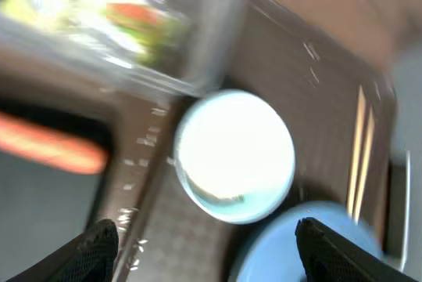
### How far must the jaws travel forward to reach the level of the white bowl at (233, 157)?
16.3 centimeters

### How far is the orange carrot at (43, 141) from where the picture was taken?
20.3 centimeters

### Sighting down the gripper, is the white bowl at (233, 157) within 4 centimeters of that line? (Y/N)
N

